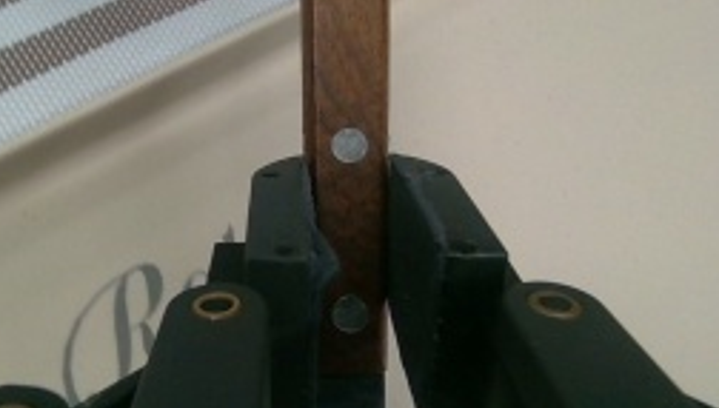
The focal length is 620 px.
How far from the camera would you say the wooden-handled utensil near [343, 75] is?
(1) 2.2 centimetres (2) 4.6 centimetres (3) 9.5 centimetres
(3) 9.5 centimetres
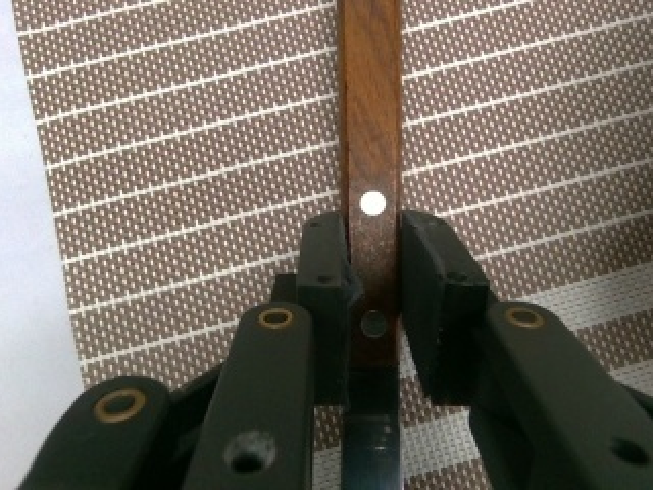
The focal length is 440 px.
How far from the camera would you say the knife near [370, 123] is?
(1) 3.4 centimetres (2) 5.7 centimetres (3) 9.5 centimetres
(3) 9.5 centimetres
